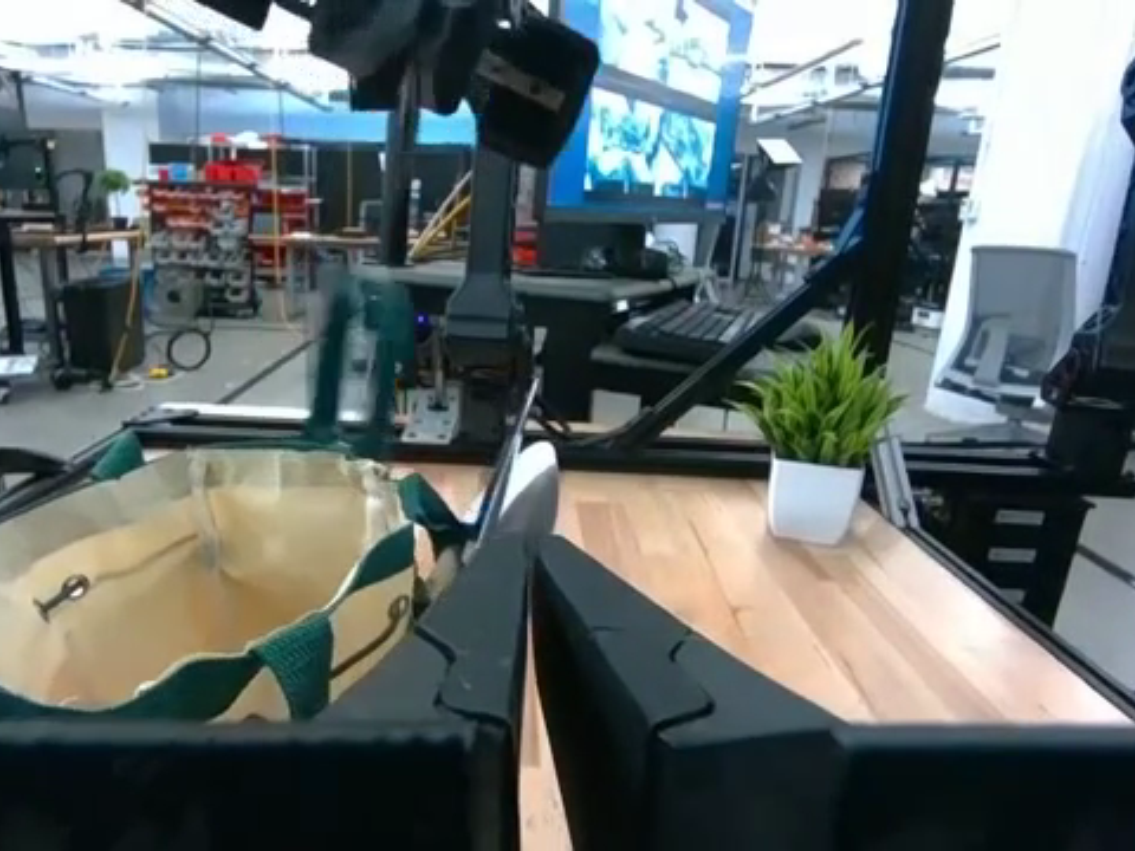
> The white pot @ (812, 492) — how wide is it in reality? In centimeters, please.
About 5.0 centimeters, judging by the image.
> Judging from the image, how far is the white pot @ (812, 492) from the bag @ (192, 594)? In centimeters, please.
38.2 centimeters or so.
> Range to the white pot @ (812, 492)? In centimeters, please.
The white pot @ (812, 492) sits about 48.0 centimeters away.
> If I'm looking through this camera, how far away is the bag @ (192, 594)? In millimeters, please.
264 millimeters, roughly.
